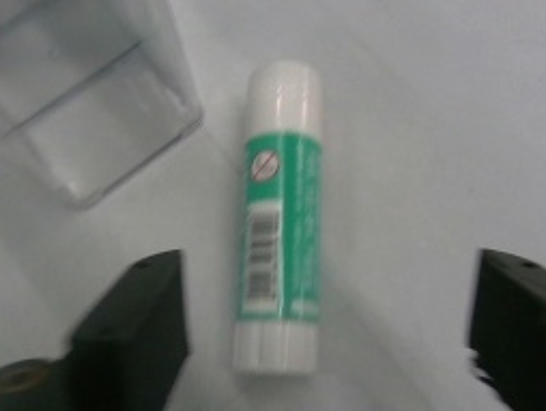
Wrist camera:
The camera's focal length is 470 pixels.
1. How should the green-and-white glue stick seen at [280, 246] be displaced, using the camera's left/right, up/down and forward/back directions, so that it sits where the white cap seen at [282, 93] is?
1 millimetre to the right; 49 millimetres up; 11 millimetres forward
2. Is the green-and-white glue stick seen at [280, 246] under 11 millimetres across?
No
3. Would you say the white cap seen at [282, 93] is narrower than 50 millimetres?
Yes
